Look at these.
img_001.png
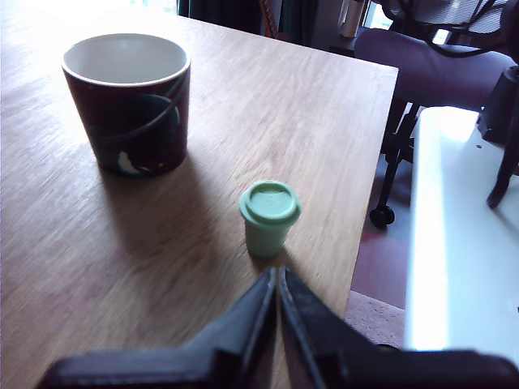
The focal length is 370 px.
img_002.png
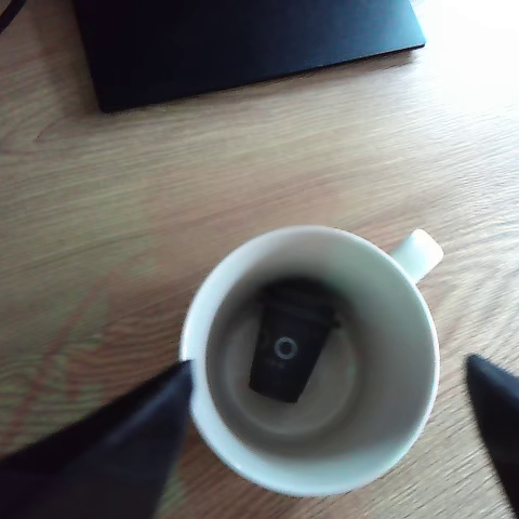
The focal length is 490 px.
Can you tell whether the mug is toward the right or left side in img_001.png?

Left.

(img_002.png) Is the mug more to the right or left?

Right.

